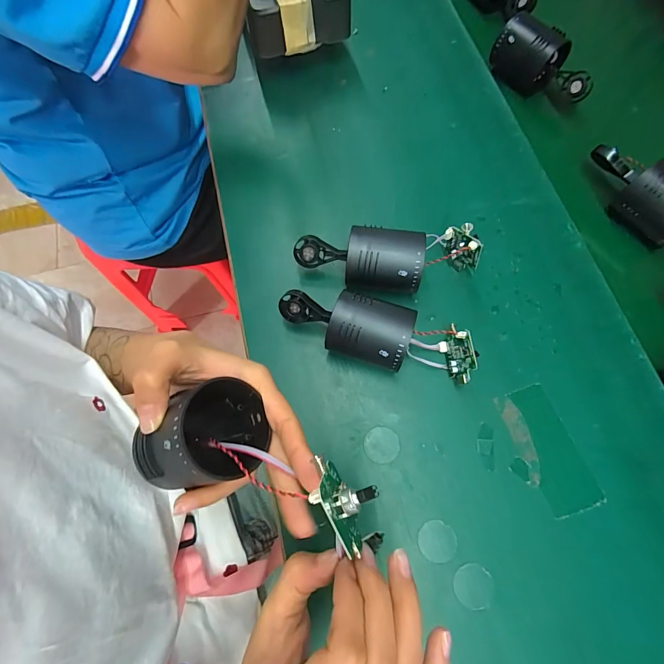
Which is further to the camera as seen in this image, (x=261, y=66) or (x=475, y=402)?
(x=261, y=66)

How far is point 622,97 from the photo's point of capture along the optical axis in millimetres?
899

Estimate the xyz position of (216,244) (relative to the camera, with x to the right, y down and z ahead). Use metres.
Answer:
(-0.193, -0.147, 0.601)

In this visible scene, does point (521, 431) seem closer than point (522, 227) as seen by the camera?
Yes

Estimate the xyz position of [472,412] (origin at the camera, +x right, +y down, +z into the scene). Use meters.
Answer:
(0.121, 0.070, 0.310)

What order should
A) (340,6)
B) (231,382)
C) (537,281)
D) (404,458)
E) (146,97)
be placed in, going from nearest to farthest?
(231,382), (404,458), (537,281), (340,6), (146,97)

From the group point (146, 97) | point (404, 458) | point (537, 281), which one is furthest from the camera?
point (146, 97)

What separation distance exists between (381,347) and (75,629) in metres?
0.246

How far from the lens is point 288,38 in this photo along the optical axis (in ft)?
1.337

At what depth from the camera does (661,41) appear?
0.781m

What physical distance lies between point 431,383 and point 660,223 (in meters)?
0.269

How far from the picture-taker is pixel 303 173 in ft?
1.434

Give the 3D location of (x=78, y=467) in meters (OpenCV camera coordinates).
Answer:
(-0.165, 0.088, 0.232)

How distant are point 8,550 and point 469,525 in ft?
0.969

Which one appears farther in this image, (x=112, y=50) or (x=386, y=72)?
(x=386, y=72)

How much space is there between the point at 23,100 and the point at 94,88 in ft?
0.230

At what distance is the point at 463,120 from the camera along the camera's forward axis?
41.3 cm

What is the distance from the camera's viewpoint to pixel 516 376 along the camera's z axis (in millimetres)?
318

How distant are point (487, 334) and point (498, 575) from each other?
0.193 metres

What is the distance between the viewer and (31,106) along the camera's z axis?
38.9cm

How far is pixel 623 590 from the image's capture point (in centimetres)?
26.7

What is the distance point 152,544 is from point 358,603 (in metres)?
0.179

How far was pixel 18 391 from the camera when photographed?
0.718 ft
